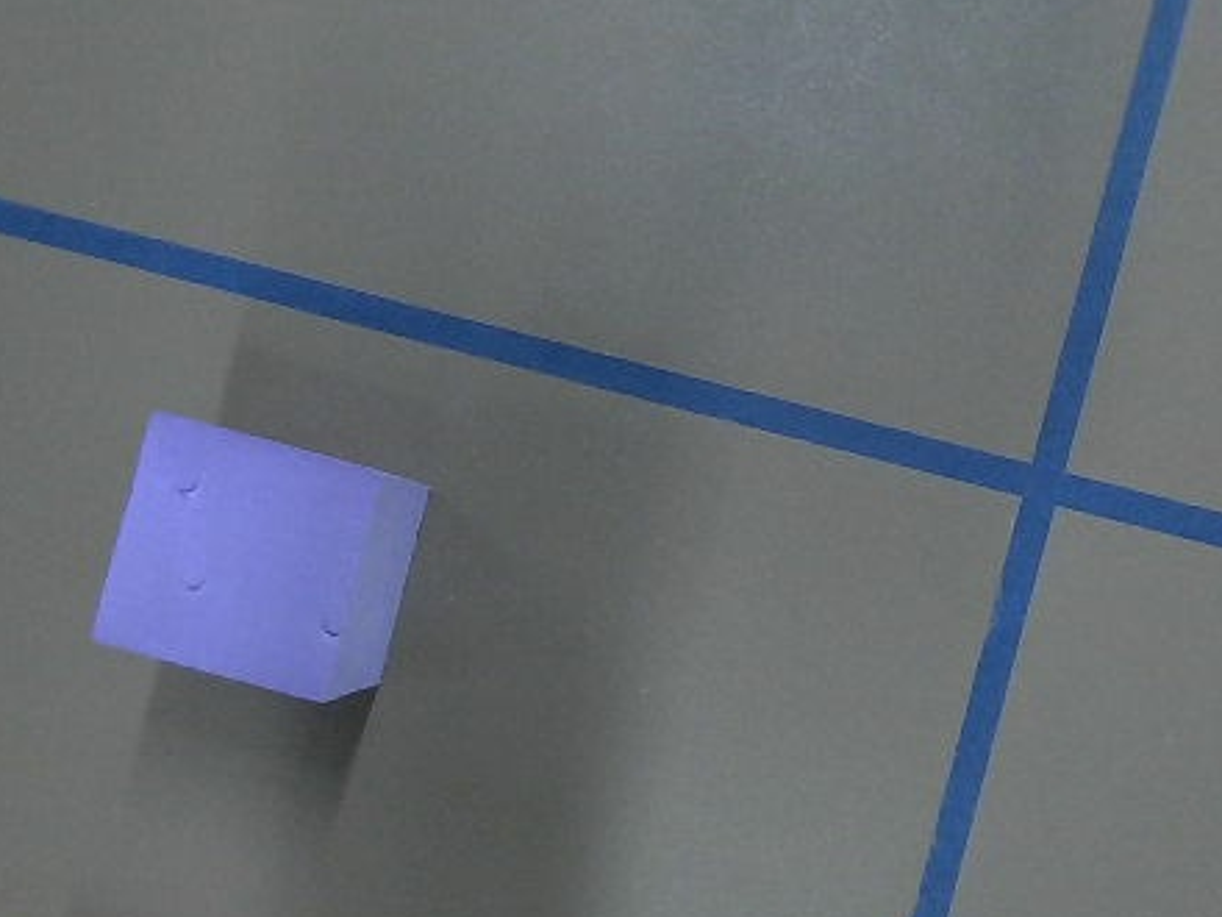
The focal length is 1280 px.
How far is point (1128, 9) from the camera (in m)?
0.379
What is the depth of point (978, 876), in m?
0.377
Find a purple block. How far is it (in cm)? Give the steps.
Location: (265, 554)
Endpoints: (230, 675), (292, 448)
Size in pixels = √((292 − 230)² + (675 − 448)²) = 235 px
Actual size ≈ 5.9 cm
Depth = focal length × actual size ÷ size in pixels = 1280 × 5.9 ÷ 235 = 32.1 cm
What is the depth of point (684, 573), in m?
0.380
